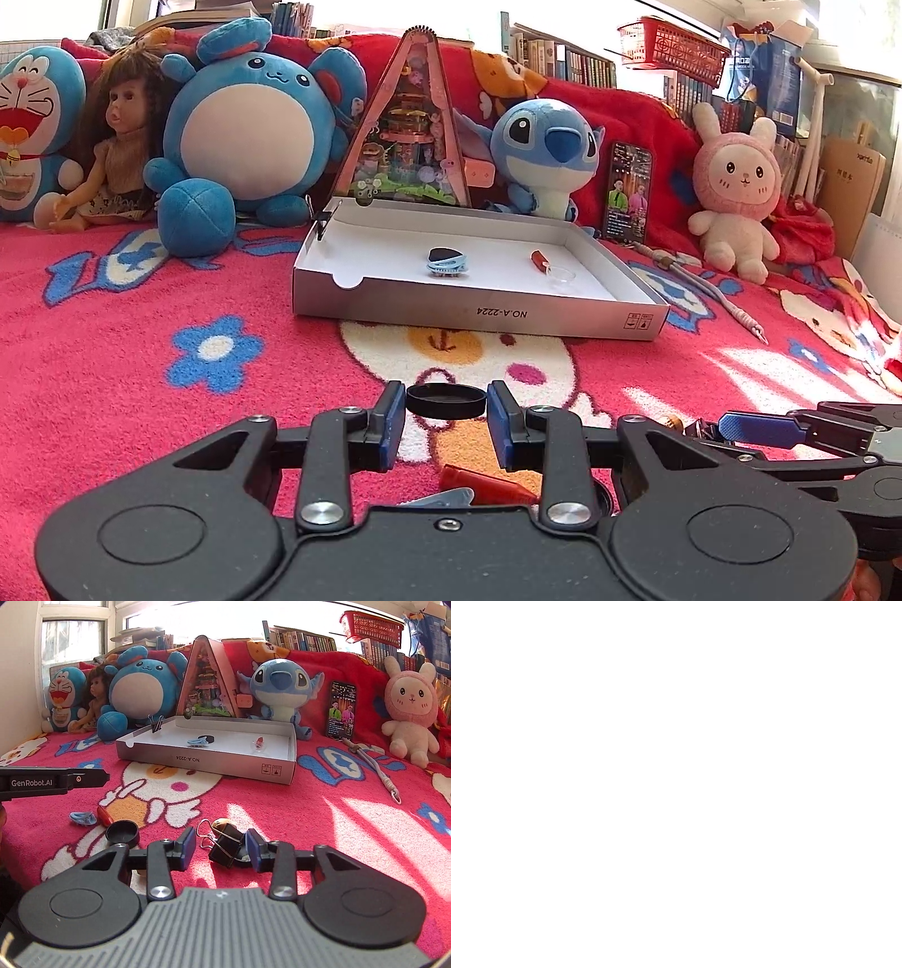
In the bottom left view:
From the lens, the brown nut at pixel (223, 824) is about 156 millimeters away.
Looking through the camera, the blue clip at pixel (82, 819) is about 186 millimeters away.
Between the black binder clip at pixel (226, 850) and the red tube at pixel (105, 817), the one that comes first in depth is the black binder clip.
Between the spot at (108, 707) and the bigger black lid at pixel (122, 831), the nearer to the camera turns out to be the bigger black lid at pixel (122, 831).
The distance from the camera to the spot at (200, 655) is 438 millimeters.
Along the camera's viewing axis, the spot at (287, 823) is 208 millimeters out.
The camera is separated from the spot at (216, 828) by 153 millimeters.
